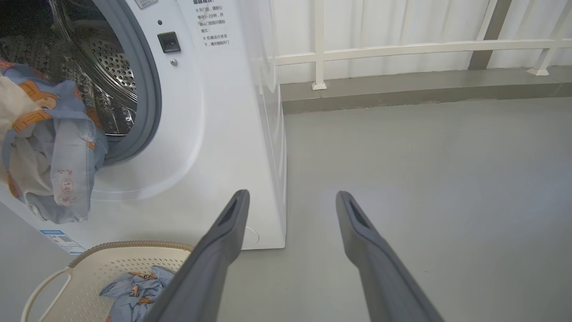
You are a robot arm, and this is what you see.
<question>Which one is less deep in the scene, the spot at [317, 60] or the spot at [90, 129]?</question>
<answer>spot at [90, 129]</answer>
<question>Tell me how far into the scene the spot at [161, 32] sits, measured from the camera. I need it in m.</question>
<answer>0.253</answer>
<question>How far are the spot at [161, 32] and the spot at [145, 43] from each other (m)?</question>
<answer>0.026</answer>
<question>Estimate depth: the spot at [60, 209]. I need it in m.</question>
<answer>0.313</answer>
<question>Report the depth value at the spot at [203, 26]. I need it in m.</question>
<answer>0.232</answer>
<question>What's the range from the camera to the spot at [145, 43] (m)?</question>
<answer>0.261</answer>
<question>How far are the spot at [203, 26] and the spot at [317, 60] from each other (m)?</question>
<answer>0.833</answer>
